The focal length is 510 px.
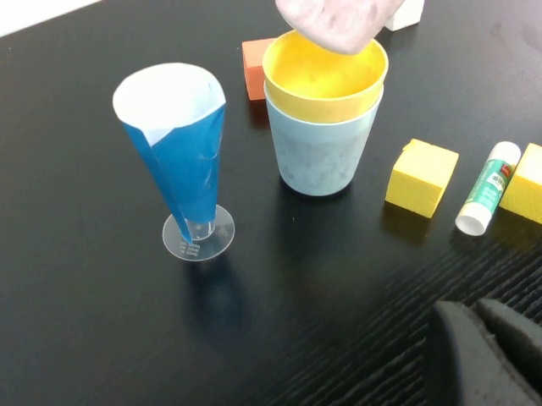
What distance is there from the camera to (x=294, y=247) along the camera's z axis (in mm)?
362

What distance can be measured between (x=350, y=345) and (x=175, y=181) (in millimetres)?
144

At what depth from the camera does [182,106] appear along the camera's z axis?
0.27 meters

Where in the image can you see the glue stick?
[485, 187]

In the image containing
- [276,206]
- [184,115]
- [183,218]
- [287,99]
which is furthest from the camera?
[276,206]

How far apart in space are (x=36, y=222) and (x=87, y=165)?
0.207ft

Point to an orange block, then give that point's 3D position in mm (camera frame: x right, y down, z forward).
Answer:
[251,68], at (-17, -118, 436)

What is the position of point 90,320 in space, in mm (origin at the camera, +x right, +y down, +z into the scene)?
(-116, 72, 330)

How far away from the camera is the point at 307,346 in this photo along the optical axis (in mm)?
315

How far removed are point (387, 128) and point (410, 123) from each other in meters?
0.02

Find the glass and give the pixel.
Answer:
(177, 157)

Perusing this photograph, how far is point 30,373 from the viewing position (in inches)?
12.15

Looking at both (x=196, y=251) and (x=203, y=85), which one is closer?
(x=203, y=85)

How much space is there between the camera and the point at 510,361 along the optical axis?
9.4 cm

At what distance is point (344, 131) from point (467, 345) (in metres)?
0.24

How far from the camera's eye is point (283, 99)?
12.27 inches

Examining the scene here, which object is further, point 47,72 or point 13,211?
point 47,72

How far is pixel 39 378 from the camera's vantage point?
0.31m

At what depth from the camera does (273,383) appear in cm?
30.1

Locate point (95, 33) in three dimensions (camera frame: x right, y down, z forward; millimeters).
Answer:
(-185, -182, 541)
